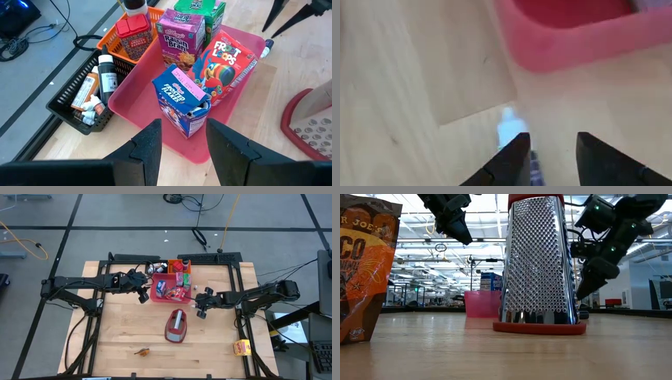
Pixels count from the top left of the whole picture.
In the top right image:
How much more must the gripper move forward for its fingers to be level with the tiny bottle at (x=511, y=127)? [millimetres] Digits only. 45
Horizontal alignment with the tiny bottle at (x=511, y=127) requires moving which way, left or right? left
